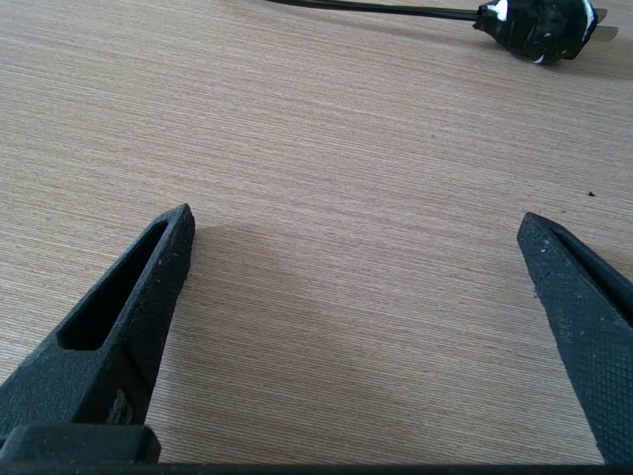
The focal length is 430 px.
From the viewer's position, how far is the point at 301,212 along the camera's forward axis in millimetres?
140

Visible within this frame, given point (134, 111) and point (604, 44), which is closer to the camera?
point (134, 111)

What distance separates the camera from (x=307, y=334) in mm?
119

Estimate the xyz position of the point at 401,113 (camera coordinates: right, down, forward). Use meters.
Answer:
(0.033, -0.048, 0.166)

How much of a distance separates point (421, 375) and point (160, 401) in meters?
0.068

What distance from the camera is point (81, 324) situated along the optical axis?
0.261 feet

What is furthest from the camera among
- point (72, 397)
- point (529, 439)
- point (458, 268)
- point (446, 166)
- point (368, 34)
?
point (368, 34)

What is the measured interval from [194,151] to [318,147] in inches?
1.72

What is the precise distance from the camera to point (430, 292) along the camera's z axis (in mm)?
128

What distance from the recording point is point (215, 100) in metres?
0.163

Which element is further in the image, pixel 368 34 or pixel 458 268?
pixel 368 34

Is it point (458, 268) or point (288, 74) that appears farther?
point (288, 74)

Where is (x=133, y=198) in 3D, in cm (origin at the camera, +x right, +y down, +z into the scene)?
(-5.9, -1.2, 13.8)

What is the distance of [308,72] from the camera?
17.5 cm

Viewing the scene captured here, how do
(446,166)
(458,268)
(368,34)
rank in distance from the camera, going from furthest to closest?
(368,34)
(446,166)
(458,268)

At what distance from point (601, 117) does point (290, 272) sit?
14.6cm

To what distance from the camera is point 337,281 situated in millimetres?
128

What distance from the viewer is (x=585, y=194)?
152mm

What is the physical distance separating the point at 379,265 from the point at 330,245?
0.016 metres

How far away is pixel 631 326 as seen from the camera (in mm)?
82

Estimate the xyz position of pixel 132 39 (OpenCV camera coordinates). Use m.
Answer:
(-0.076, -0.082, 0.178)

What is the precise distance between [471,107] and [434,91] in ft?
0.053

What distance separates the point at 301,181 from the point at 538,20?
12.0cm
